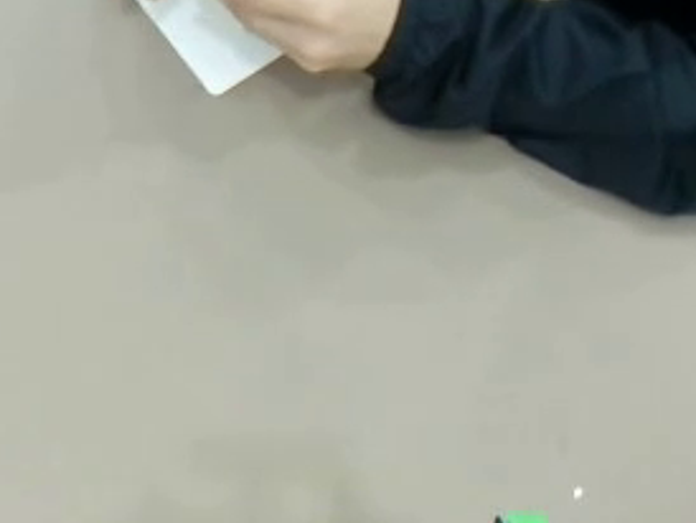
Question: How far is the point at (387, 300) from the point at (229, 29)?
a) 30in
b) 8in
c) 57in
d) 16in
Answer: b)

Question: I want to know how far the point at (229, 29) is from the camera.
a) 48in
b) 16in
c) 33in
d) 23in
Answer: d)

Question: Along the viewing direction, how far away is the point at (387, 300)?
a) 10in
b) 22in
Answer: b)

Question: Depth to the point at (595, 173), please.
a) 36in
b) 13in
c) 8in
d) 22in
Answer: d)

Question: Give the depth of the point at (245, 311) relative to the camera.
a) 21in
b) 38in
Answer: a)

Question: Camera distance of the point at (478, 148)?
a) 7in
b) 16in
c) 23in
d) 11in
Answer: c)

